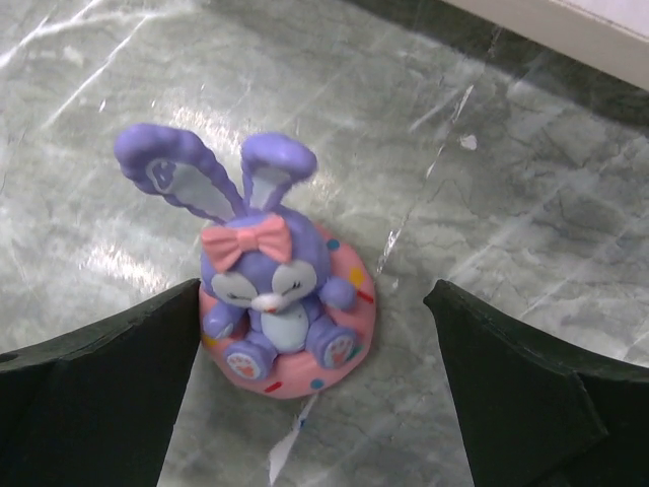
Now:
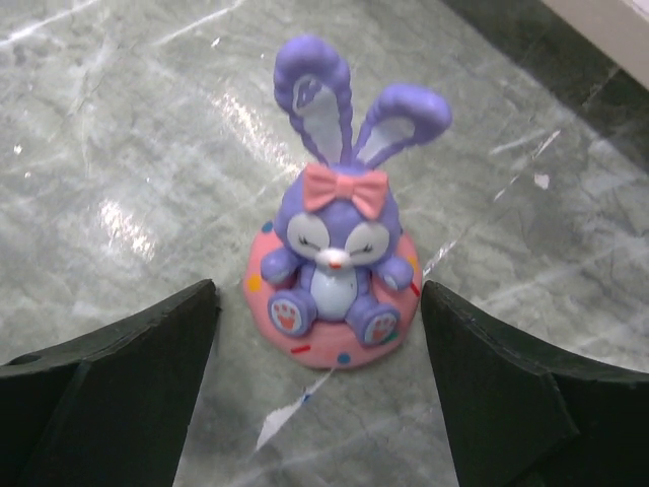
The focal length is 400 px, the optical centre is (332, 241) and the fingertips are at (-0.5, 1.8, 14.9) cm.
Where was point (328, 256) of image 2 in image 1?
[260, 303]
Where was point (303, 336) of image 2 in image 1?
[269, 376]
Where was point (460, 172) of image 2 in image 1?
[385, 160]
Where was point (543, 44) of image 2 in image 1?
[430, 0]
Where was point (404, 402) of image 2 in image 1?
[395, 399]
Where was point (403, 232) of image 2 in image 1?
[339, 246]
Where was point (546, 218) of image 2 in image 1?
[483, 179]
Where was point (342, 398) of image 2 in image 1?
[335, 413]
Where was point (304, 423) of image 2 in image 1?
[308, 447]
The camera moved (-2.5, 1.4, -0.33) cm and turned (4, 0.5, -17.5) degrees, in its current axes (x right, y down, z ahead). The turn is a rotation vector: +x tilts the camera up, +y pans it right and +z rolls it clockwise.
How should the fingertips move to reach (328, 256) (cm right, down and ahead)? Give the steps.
In image 1: (260, 303)
Lens distortion: small
Corrected for the turn = (260, 303) rotated by (-4, -0.5, 17.5) degrees = (236, 306)
Disparity in x = 236 - 328 = -92 px
Pixels from centre = 236 - 332 = -96 px
Depth = (focal length × move right - pixels from centre × move ahead) / disparity = (400 × (-2.5) - (-96) × (-0.33)) / (-92) = (-1000 - 31.68) / (-92) = -1031.68 / (-92) = 11.2 cm
Right of the camera = (x - centre x) × depth / focal length = (328 - 332) × 11.2 / 400 = -0.1 cm
Down from the camera = (y - centre y) × depth / focal length = (256 - 241) × 11.2 / 400 = 0.4 cm
Offset = (right, down, depth) - fingertips = (-0.1, 0.4, 11.2) - (-0.5, 1.8, 14.9) = (0.4, -1.4, -3.7) cm
Between the fingers? no
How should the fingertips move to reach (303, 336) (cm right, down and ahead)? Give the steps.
In image 1: (269, 376)
Lens distortion: small
Corrected for the turn = (269, 376) rotated by (-4, -0.5, 17.5) degrees = (221, 381)
Disparity in x = 221 - 303 = -82 px
Pixels from centre = 221 - 332 = -111 px
Depth = (focal length × move right - pixels from centre × move ahead) / disparity = (400 × (-2.5) - (-111) × (-0.33)) / (-82) = (-1000 - 36.63) / (-82) = -1036.63 / (-82) = 12.6 cm
Right of the camera = (x - centre x) × depth / focal length = (303 - 332) × 12.6 / 400 = -0.9 cm
Down from the camera = (y - centre y) × depth / focal length = (336 - 241) × 12.6 / 400 = 3.0 cm
Offset = (right, down, depth) - fingertips = (-0.9, 3.0, 12.6) - (-0.5, 1.8, 14.9) = (-0.4, 1.2, -2.3) cm
Between the fingers? yes
